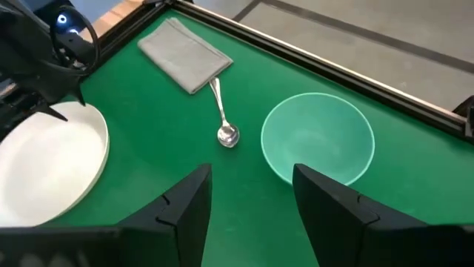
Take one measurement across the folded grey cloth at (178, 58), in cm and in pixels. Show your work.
Actual span ~ 11.3 cm
Opposite edges: (166, 73), (199, 36)
Apparent span = sqrt((199 - 166)**2 + (73 - 36)**2) = 50 px
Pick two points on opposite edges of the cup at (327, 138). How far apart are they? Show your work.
Actual span ~ 14.8 cm
Opposite edges: (261, 138), (374, 139)
Apparent span = sqrt((374 - 261)**2 + (139 - 138)**2) = 113 px
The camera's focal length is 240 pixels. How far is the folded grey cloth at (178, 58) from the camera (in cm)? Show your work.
Distance = focal length * actual span / apparent span = 240 * 11.3 / 50 = 54.2 cm
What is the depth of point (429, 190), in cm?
34.4
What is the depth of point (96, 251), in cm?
3.4
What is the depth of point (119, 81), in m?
0.528
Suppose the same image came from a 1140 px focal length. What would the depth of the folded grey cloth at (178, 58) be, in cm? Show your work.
Distance = focal length * actual span / apparent span = 1140 * 11.3 / 50 = 257.6 cm
